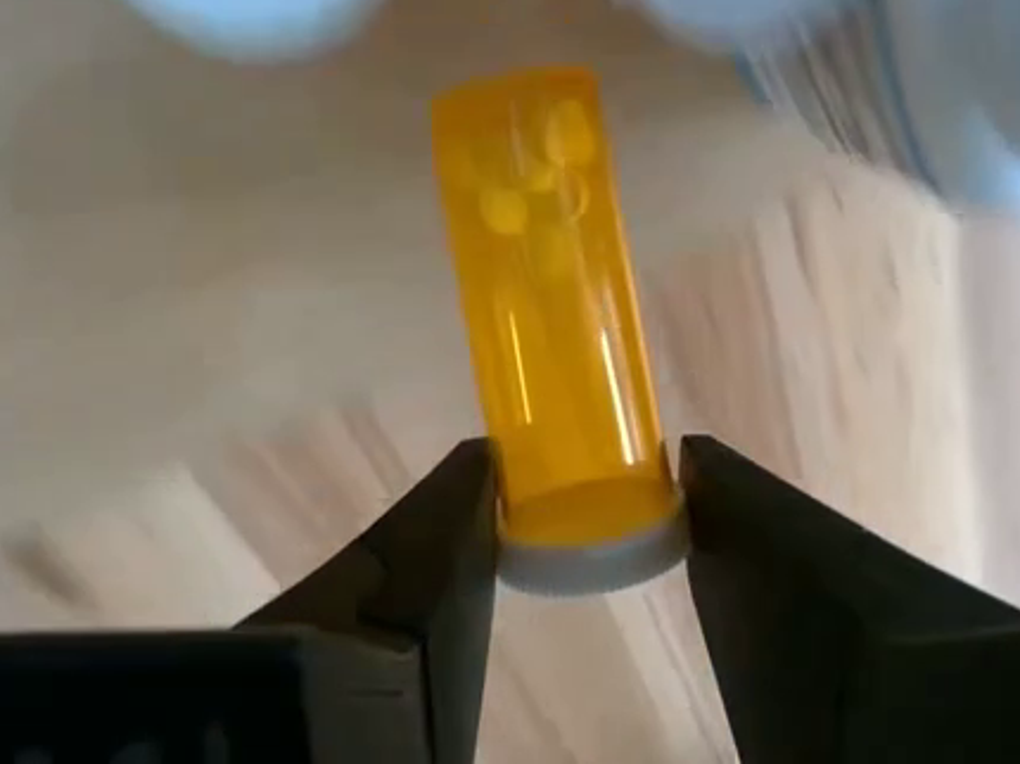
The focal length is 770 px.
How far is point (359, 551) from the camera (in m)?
0.071
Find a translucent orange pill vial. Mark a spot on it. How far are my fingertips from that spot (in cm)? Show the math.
Where the fingertips would meet: pixel (597, 470), depth ≈ 10.9 cm
Translucent orange pill vial: pixel (589, 501), depth ≈ 9.4 cm
Ahead = object depth - fingertip depth = 9.4 - 10.9 = -1.5 cm
Right of the fingertips ≈ -0.2 cm
Down from the fingertips ≈ 0.1 cm
Total distance = sqrt(ahead^2 + right^2 + down^2) = sqrt((-1.5)^2 + (-0.2)^2 + 0.1^2) = 1.5 cm
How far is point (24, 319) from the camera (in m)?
0.128
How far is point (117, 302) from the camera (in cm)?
13.0
